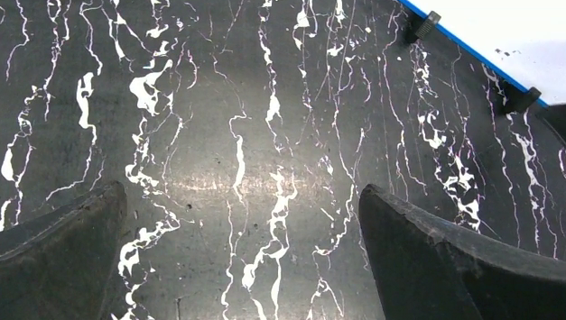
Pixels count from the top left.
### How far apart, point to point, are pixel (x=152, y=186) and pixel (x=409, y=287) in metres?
0.272

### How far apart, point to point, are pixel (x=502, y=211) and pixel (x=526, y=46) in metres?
0.185

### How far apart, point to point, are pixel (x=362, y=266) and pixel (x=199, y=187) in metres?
0.176

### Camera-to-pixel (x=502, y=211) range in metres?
0.461

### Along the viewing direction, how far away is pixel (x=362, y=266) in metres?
0.391

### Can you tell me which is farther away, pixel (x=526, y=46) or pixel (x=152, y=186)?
pixel (x=526, y=46)

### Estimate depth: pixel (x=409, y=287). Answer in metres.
0.110

